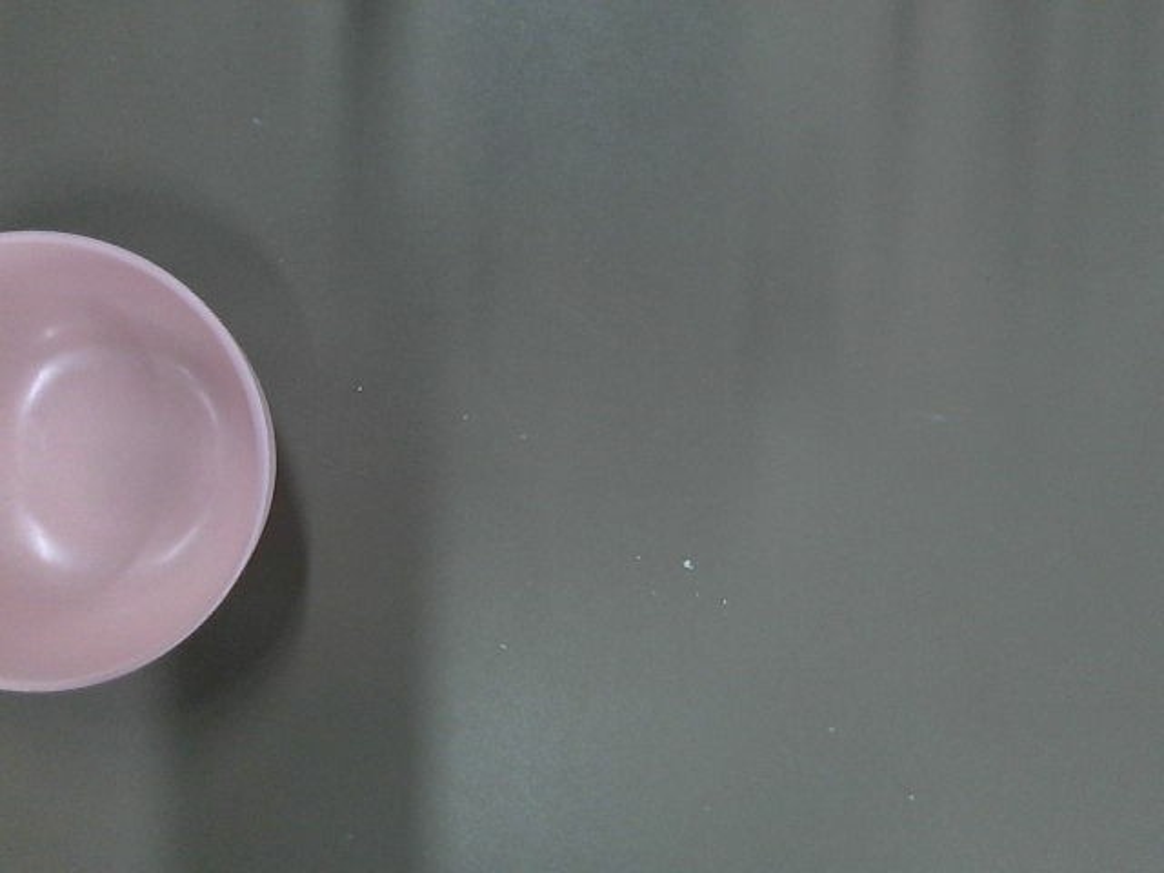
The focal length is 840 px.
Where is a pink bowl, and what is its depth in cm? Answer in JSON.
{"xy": [135, 419], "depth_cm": 30.1}
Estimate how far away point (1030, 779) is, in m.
0.320
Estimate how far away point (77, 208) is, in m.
0.300
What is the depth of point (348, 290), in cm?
30.4
